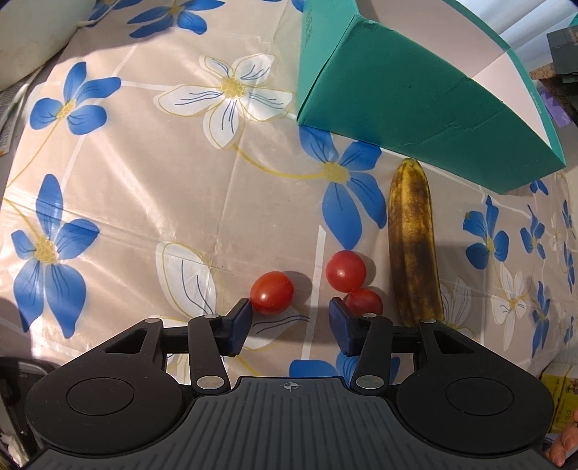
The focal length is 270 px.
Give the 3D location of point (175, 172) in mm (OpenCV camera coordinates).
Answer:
(-77, -45, 170)

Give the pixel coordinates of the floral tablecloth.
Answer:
(144, 180)

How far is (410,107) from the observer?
0.526ft

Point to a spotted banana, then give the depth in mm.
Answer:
[412,246], 176 mm

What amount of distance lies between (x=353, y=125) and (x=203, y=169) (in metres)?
0.12

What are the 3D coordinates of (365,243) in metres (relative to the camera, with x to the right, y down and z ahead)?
(0.056, 0.003, 0.196)

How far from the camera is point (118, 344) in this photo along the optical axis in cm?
7.5

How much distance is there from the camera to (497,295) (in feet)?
0.77

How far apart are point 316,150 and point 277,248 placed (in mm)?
82

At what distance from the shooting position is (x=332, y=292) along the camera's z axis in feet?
0.60

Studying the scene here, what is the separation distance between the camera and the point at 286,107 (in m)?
0.20

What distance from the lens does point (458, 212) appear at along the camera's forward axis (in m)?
0.23

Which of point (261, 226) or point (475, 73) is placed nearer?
point (261, 226)

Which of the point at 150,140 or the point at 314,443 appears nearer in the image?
the point at 314,443

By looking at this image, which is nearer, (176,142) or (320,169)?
(176,142)

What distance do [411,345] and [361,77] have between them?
0.490 feet

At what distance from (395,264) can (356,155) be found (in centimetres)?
9.1

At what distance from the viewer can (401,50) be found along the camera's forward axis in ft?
0.37

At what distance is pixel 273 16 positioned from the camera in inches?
8.80
